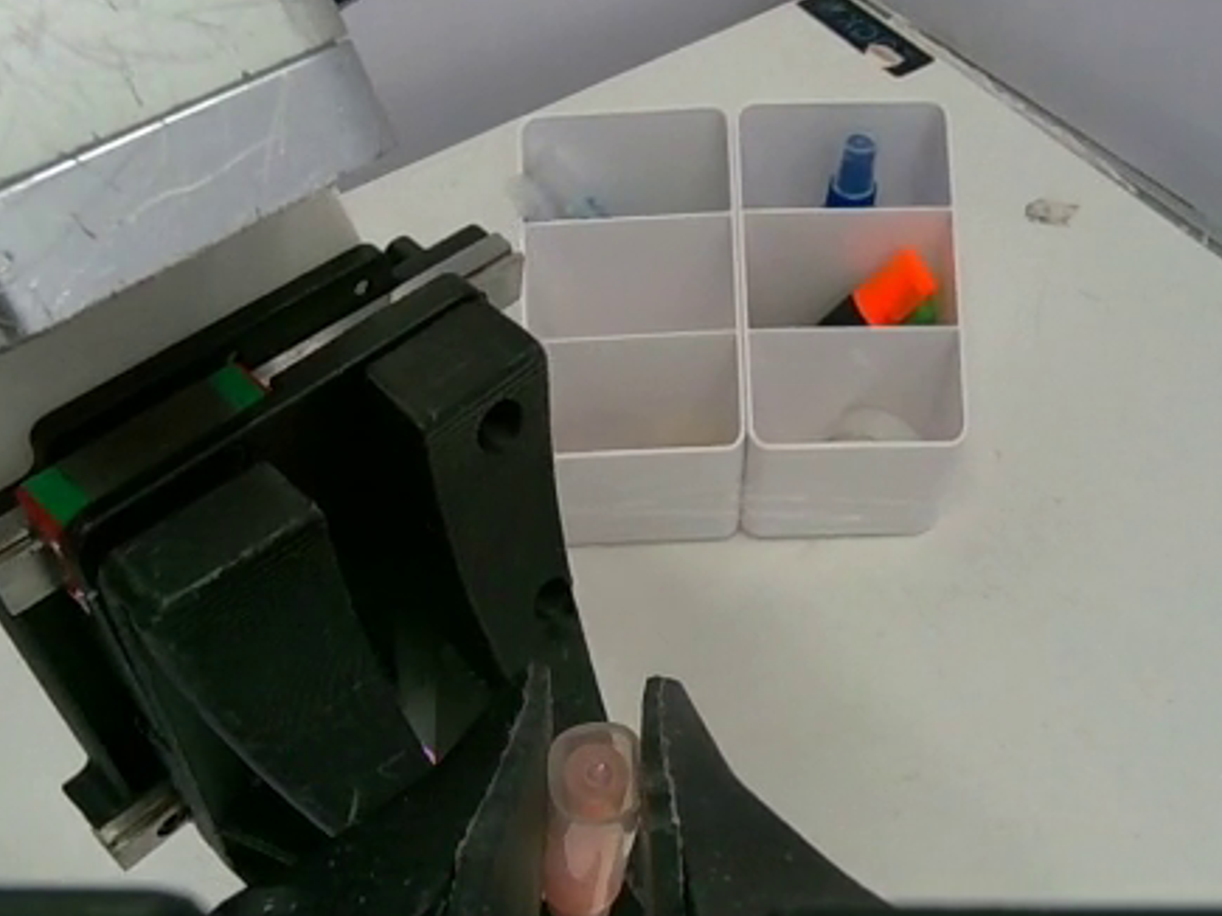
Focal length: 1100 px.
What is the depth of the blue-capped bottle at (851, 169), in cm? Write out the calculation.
Actual size ≈ 3.0 cm
Endpoints: (851, 136), (851, 206)
Apparent size = 206 - 136 = 70 px
Distance = focal length · actual size / apparent size = 1100 · 3.0 / 70 = 47.1 cm
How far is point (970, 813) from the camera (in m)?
0.452
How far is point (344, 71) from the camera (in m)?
0.085
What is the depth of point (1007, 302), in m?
0.602
